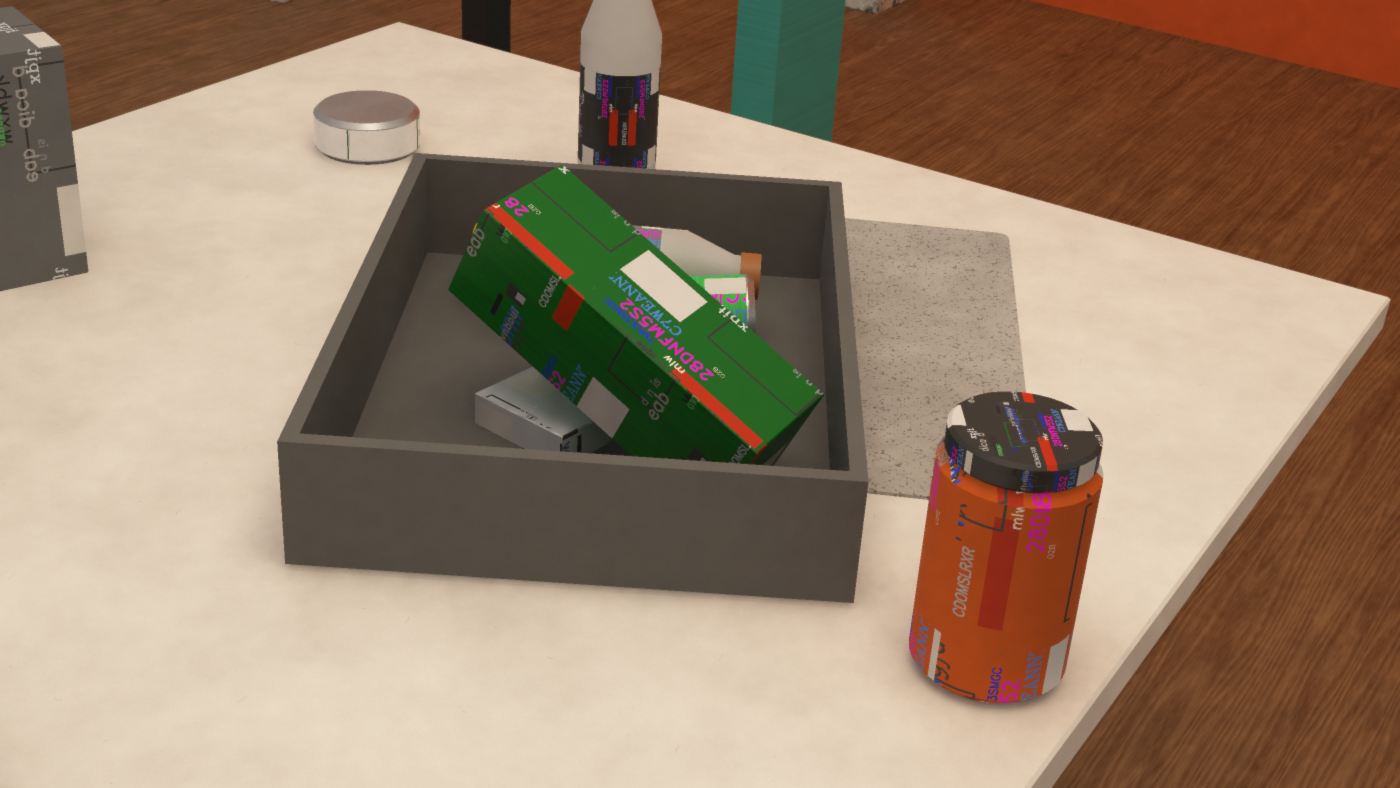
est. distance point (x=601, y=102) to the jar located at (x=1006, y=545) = 24.0 inches
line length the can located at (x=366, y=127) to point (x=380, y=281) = 13.5 inches
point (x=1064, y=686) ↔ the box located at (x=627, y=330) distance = 11.6 inches
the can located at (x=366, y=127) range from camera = 55.6 inches
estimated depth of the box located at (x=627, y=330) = 37.9 inches
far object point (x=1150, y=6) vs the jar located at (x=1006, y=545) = Point (x=1150, y=6)
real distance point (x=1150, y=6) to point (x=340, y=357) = 139.5 inches
